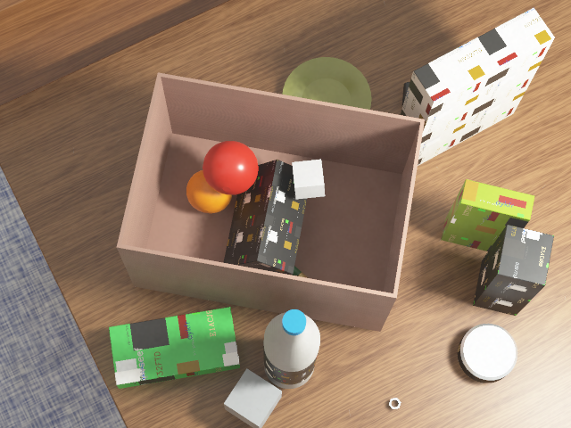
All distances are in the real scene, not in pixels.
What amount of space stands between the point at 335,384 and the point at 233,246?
0.255 m

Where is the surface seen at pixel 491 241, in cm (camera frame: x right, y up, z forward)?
(30.9, -4.1, 171.8)

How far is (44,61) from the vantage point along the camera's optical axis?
1.894 meters

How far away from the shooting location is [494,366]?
1.681 m

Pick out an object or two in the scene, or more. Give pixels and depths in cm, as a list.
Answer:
- box (513, 270): 156.2 cm

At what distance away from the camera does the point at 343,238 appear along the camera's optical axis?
5.803ft

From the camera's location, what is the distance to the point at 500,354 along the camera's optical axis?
1.686 m

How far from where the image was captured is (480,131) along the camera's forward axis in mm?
1828

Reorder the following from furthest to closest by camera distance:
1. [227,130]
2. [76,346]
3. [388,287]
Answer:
1. [76,346]
2. [227,130]
3. [388,287]

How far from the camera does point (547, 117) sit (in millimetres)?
1839

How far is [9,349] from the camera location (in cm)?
249.8

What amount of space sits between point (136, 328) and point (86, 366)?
848 mm

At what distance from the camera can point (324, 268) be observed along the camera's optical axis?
175.4 centimetres

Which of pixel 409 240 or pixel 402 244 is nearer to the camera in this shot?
pixel 402 244

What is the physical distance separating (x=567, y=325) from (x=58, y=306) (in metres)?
1.222

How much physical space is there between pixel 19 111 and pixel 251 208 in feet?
1.390

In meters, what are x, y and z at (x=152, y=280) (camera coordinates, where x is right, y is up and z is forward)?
(-0.196, -0.098, 1.681)

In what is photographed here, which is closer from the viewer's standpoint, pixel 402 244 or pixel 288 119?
pixel 402 244
